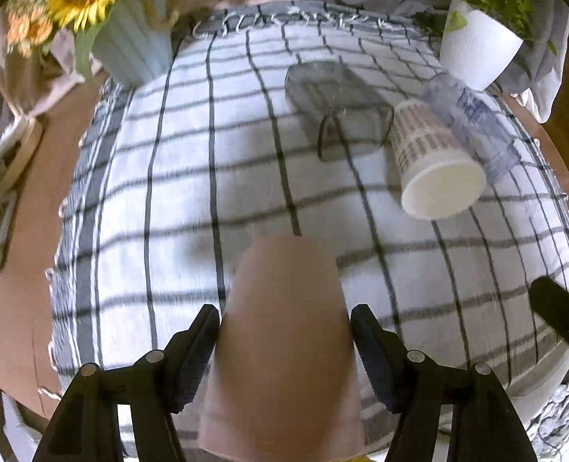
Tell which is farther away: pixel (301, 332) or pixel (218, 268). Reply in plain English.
Pixel (218, 268) is more distant.
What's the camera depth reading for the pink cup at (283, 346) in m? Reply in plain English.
Its depth is about 0.084 meters.
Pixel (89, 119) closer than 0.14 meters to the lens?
No
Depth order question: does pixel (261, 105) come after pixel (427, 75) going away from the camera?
No
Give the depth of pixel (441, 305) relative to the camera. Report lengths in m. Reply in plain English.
Maybe 0.157 meters.
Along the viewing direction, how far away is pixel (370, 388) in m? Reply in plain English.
Pixel (370, 388) sits about 0.137 meters away.
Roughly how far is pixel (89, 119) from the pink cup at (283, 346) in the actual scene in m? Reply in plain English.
Best guess: 0.406 meters.
